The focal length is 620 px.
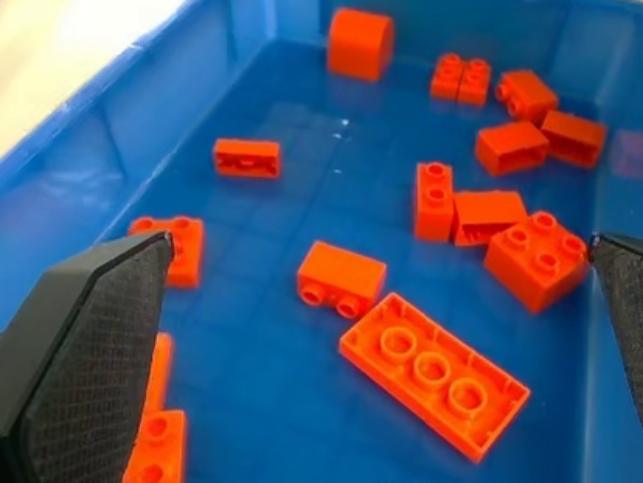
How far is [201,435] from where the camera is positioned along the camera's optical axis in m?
0.206

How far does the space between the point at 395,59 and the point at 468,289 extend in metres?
0.171

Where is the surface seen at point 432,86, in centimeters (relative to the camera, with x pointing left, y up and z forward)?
(-6.1, 8.6, 33.2)

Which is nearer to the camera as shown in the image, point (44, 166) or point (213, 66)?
point (44, 166)

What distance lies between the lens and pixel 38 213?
0.223 m

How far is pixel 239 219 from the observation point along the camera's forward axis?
270 mm

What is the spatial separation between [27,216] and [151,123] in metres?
0.079

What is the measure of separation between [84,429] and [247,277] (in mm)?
181

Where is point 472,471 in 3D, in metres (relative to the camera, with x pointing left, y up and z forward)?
(-0.048, -0.073, 0.197)

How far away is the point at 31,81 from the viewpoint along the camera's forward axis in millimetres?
352

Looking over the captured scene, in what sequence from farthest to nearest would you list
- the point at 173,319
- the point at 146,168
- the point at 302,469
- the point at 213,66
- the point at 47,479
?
1. the point at 213,66
2. the point at 146,168
3. the point at 173,319
4. the point at 302,469
5. the point at 47,479

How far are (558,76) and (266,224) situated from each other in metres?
0.190

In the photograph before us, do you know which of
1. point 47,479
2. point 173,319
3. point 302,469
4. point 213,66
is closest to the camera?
point 47,479

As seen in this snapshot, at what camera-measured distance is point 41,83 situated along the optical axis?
35.0 cm

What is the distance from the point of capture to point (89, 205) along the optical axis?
0.248 m

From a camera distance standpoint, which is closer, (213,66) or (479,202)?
(479,202)

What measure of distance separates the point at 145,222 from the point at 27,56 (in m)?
0.189

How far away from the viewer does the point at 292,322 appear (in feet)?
0.773

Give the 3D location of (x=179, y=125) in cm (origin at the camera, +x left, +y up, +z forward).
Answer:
(7.0, 5.7, 29.9)

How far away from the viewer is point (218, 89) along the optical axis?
1.079ft

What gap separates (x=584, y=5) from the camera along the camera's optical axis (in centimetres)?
31.1

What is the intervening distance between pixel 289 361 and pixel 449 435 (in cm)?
6.2

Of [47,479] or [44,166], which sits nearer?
[47,479]
